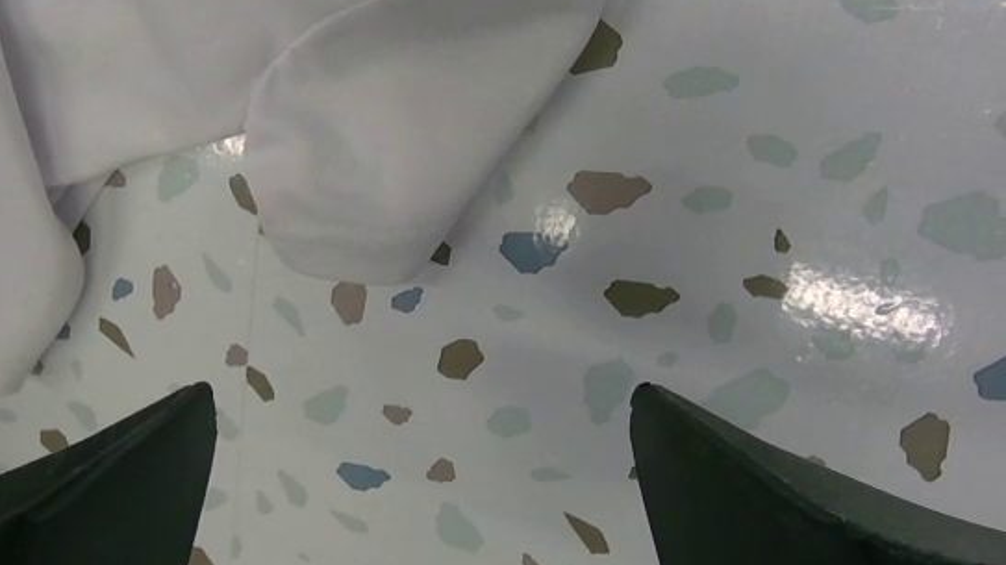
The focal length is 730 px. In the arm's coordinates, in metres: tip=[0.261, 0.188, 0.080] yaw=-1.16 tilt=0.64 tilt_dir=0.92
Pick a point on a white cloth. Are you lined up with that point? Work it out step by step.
White cloth: at (39, 25)
Spot straight below the gripper: (506, 304)
Offset right in the picture ≈ -0.129 m
Offset up in the picture ≈ 0.077 m
Picture right, in the arm's axes = (cos(yaw), sin(yaw)) = (cos(-1.16), sin(-1.16)) = (0.399, -0.917)
Picture up, in the arm's axes = (-sin(yaw), cos(yaw)) = (0.917, 0.399)
Move = offset right × picture right + offset up × picture up = -0.129 × (0.399, -0.917) + 0.077 × (0.917, 0.399) = (0.019, 0.149) m
New position = tip + move = (0.261, 0.188) + (0.019, 0.149) = (0.280, 0.337) m
Length of the move = √(0.019² + 0.149²) = 0.150 m
Lined up (within 0.02 m)? 0.150 ≥ 0.02, so no
